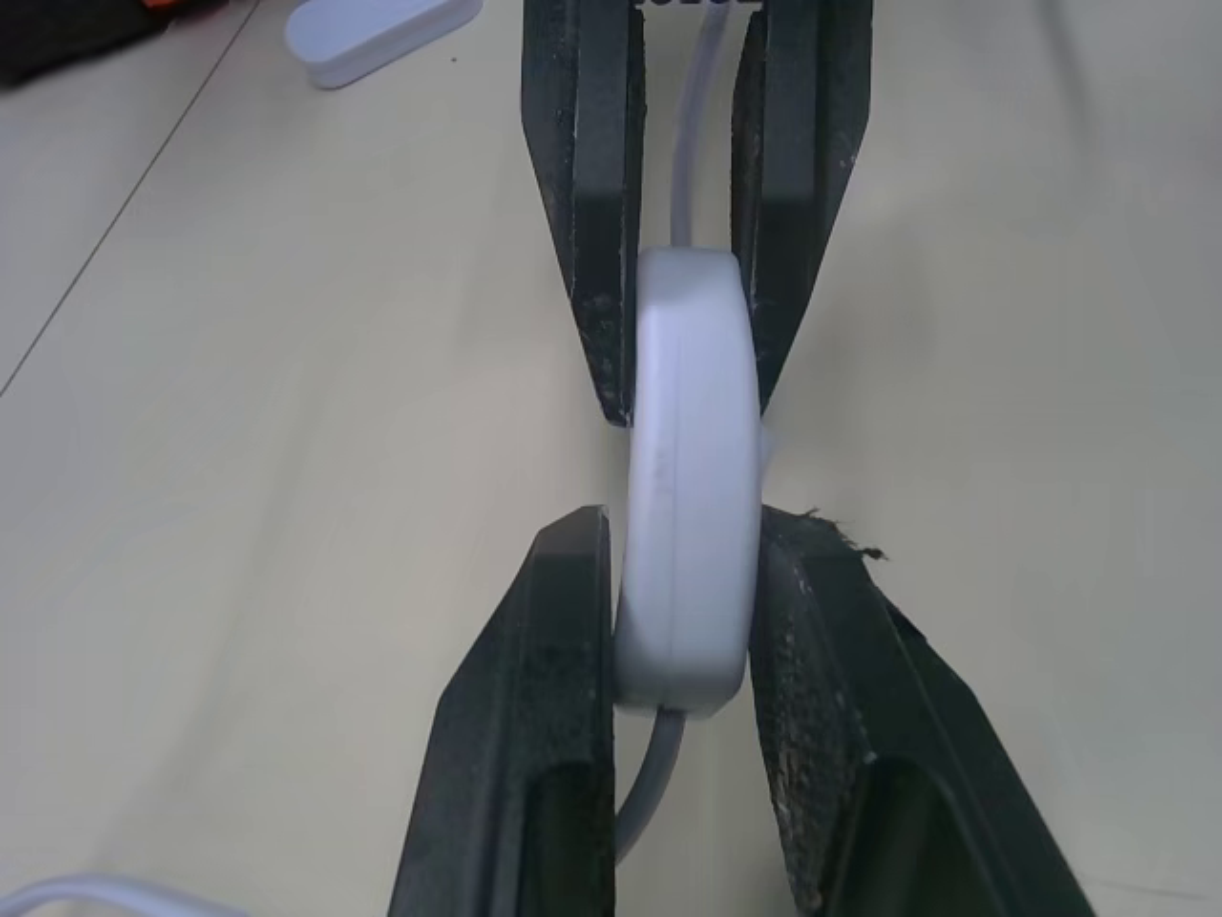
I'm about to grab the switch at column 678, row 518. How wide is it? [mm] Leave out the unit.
14
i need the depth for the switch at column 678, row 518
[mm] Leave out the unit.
77
